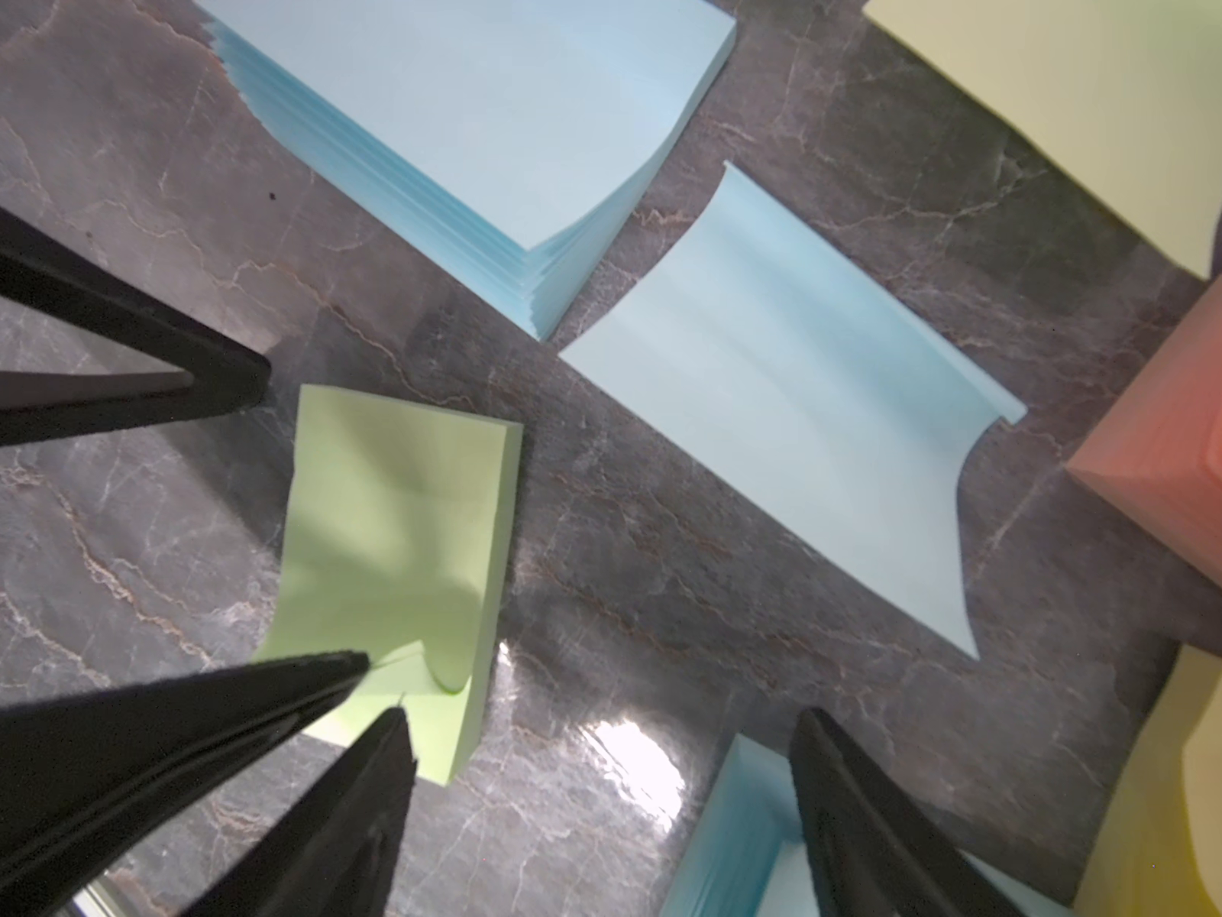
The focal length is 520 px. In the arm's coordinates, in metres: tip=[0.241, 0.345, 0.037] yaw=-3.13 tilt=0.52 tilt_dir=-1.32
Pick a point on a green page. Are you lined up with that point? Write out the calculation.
Green page: pixel (399, 523)
Going straight down, the gripper lands at: (617, 675)
Gap right in the image: about -0.050 m
Gap up in the image: about 0.035 m
Image right, in the arm's axes = (cos(yaw), sin(yaw)) = (cos(-3.13), sin(-3.13)) = (-1.000, -0.012)
Image up, in the arm's axes = (-sin(yaw), cos(yaw)) = (0.012, -1.000)
Move = gap right * image right + gap up * image up = -0.050 * (-1.000, -0.012) + 0.035 * (0.012, -1.000) = (0.050, -0.034) m
New position = tip + move = (0.241, 0.345) + (0.050, -0.034) = (0.291, 0.311) m
Length of the move = sqrt(0.050^2 + (-0.034)^2) = 0.060 m
Lined up (within 0.02 m)? 0.060 >= 0.02, so no
